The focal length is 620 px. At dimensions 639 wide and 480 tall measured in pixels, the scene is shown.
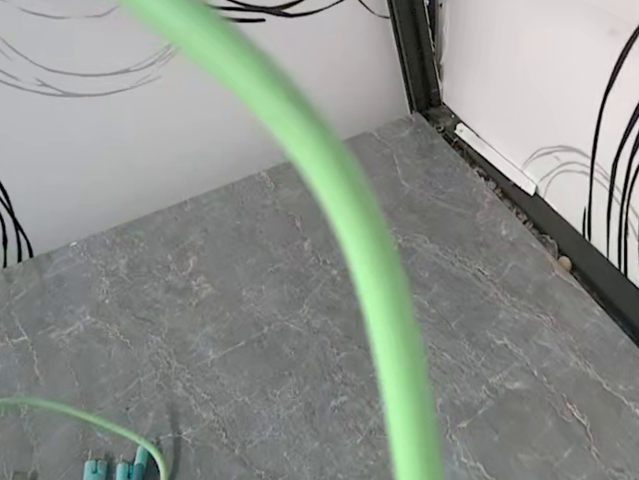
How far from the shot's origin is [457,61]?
1.959ft

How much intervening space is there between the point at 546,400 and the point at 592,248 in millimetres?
145

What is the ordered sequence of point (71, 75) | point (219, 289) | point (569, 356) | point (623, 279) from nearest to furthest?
1. point (569, 356)
2. point (623, 279)
3. point (219, 289)
4. point (71, 75)

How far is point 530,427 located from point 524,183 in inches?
9.21

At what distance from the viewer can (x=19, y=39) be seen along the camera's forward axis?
0.577 m

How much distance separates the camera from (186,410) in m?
0.407

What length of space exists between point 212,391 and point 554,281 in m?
0.225

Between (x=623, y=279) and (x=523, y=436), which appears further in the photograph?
(x=623, y=279)

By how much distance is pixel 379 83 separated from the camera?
2.146 ft

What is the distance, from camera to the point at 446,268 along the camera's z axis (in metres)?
0.428

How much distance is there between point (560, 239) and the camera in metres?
0.436

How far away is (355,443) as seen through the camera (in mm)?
347

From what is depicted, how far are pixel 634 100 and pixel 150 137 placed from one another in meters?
0.447

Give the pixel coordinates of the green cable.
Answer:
(367,266)

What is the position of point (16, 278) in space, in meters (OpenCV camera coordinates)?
(-0.232, 0.028, 0.576)

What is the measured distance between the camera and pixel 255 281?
0.482 metres

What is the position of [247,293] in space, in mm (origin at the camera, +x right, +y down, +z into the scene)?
(-45, 36, 472)

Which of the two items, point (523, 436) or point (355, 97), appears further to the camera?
point (355, 97)
